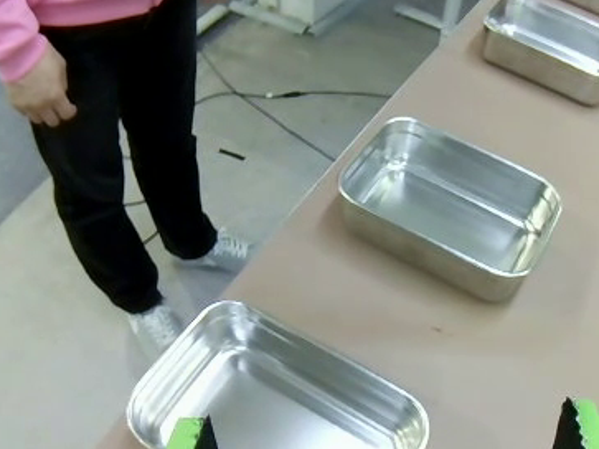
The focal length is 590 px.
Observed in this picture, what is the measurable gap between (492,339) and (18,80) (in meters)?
0.583

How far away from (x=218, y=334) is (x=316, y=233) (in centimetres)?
14.5

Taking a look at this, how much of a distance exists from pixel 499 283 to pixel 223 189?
1.364 metres

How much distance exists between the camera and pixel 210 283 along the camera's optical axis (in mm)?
1517

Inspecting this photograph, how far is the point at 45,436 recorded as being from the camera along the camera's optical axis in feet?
4.062

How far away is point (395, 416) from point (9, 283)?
142.0cm

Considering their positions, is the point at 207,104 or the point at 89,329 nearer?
the point at 89,329

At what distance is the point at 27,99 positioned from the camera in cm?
65.8

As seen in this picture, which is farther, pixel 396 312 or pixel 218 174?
pixel 218 174

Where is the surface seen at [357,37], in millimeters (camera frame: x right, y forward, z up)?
(223, 2344, 766)

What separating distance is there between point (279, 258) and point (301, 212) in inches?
2.29

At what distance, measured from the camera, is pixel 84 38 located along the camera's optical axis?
766 mm

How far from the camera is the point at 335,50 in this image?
227.0cm

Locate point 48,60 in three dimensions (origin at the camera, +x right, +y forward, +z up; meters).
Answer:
(-0.298, 0.650, 0.198)

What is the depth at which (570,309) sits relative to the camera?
49.8 cm

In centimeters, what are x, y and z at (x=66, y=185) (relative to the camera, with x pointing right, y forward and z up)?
(-40.0, 97.4, 7.2)

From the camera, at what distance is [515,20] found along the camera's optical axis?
0.792 m

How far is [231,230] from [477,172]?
115.8 cm

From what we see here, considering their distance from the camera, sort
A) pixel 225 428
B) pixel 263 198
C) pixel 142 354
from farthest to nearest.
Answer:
pixel 263 198 → pixel 142 354 → pixel 225 428

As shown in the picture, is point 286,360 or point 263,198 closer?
point 286,360

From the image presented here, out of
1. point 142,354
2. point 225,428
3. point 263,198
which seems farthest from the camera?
point 263,198

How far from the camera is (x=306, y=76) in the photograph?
7.082 ft

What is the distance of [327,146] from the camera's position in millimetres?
1910
